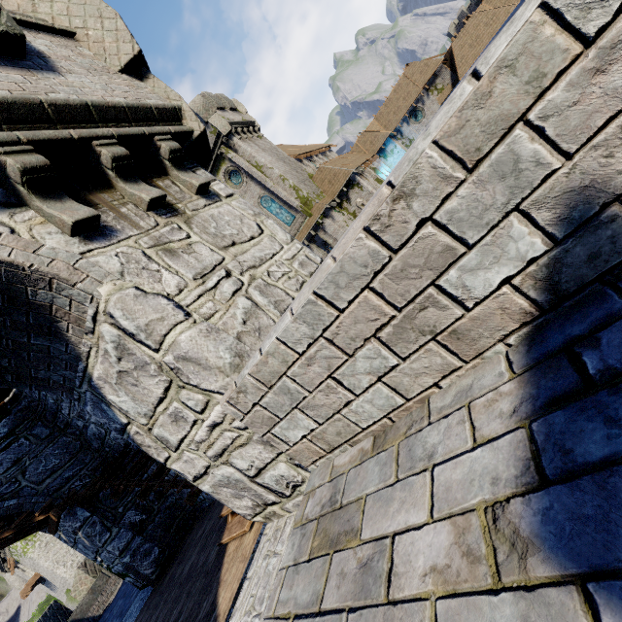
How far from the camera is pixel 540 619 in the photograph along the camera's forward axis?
85 cm

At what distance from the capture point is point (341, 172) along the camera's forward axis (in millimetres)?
29094

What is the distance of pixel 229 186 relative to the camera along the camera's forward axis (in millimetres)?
30000

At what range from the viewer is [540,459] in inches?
44.2

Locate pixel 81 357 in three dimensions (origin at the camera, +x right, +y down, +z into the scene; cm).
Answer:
(-245, 49, 332)

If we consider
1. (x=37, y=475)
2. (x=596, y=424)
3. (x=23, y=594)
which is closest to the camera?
(x=596, y=424)

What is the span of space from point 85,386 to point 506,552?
418cm

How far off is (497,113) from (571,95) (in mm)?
228

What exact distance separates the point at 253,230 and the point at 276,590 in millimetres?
4227

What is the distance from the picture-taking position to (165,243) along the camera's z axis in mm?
3637

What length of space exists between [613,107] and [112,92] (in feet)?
17.9

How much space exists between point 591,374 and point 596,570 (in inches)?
25.4

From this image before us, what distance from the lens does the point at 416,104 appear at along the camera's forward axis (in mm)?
39125

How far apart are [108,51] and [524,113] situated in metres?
6.22

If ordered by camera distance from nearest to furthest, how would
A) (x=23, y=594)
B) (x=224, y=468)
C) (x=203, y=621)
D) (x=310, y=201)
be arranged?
(x=224, y=468) → (x=203, y=621) → (x=310, y=201) → (x=23, y=594)

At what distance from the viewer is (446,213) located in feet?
4.58

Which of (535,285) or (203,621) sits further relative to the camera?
(203,621)

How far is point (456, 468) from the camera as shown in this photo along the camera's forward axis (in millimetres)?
1420

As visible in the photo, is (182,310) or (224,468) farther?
(224,468)

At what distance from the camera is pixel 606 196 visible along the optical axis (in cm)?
120

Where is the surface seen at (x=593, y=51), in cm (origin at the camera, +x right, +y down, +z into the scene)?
(93, -85, 102)

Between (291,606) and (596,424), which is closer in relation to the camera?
(596,424)

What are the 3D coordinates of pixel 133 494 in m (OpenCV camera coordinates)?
(-4.81, 4.97, 8.43)
